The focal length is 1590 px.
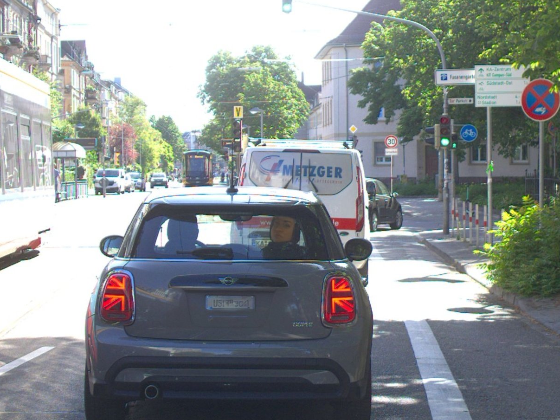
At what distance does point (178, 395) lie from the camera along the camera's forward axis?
29.2ft

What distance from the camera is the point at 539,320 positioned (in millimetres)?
18251

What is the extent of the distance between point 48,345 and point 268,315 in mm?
5528

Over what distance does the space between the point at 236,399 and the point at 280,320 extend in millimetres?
530

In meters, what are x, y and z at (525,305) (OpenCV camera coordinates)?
(3.10, 1.20, 20.08)

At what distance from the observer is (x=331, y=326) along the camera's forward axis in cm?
859

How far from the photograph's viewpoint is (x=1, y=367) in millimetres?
12474

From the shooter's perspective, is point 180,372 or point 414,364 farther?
point 414,364

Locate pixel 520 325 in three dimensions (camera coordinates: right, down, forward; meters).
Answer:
(2.61, 1.25, 17.27)

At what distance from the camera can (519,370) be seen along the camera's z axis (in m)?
13.1

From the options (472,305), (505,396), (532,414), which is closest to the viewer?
(532,414)

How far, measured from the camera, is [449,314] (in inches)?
720

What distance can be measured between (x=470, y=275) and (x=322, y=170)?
212 inches

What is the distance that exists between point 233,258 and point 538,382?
13.7 ft

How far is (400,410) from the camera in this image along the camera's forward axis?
10.5 m

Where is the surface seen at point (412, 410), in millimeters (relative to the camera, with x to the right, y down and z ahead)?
(875, 1321, 10536)

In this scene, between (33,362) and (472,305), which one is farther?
(472,305)

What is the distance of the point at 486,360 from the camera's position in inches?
542

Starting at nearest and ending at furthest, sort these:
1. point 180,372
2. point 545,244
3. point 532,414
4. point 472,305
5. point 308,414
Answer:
point 180,372 < point 308,414 < point 532,414 < point 472,305 < point 545,244

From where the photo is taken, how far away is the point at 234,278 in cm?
896

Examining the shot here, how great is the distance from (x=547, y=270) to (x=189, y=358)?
12.1 m

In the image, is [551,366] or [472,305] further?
[472,305]

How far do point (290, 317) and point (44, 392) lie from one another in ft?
9.24
